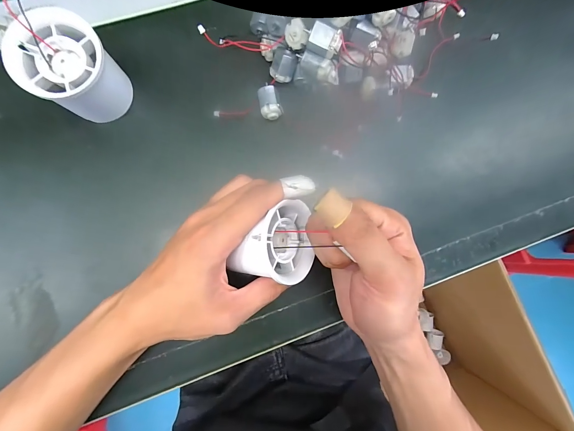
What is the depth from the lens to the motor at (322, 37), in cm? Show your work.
Edges: (309, 33), (340, 47)
True size across the line of sight ≈ 2.5 cm
Size in the image = sqrt((340 - 309)^2 + (47 - 33)^2) = 34 px
Focal length ≈ 270 px
Depth = focal length * true size / size in the image = 270 * 2.5 / 34 = 19.9 cm
